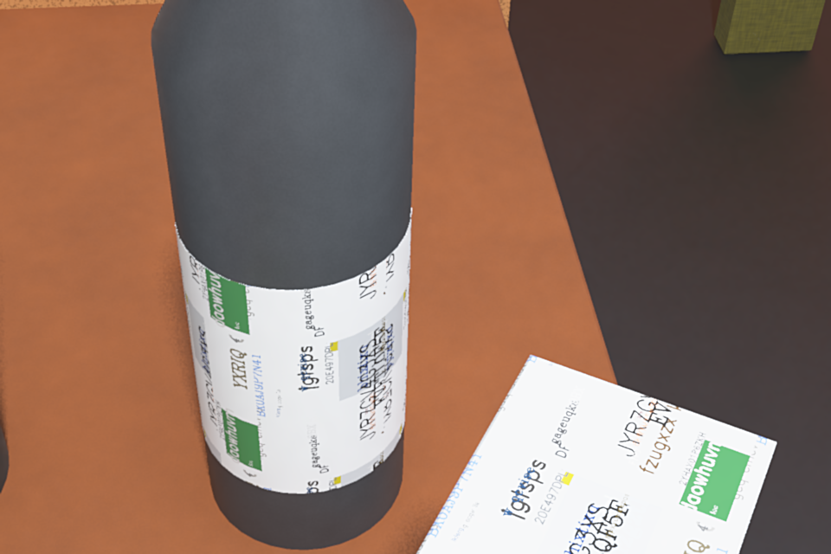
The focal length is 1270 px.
Q: Depth of the surface at (762,224) from the viewer? Tell me briefly.
A: Maybe 1.687 metres.
Q: How far is the surface at (413,322) from where the picture was taken? Tell me briefly.
A: Estimated at 0.651 metres.
Q: Now find how far the surface at (750,442) is from the surface at (413,322). Tell me briefly.
A: Estimated: 0.353 metres.
Q: How much further away from here is the surface at (115,318) than the surface at (323,322)? Tell me briefly.
A: Close to 0.192 metres.
Q: What's the distance from my viewpoint to the surface at (750,442)? Tell me briefly.
A: Around 0.309 metres.
Q: the surface at (190,296) further from lens than the surface at (813,111)
A: No
Q: The surface at (762,224) from the surface at (190,296), distance? Answer in a sentence.
A: My estimate is 1.331 metres.
